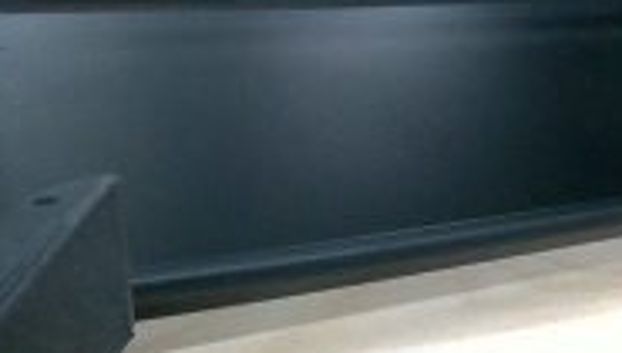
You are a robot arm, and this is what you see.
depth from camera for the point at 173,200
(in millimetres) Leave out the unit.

180

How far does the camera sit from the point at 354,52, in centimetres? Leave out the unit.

26.5

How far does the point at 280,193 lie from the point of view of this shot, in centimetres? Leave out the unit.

18.5

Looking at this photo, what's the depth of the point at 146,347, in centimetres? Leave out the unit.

14.7

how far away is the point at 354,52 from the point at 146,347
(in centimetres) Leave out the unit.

15.0

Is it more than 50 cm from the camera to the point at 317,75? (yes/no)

No

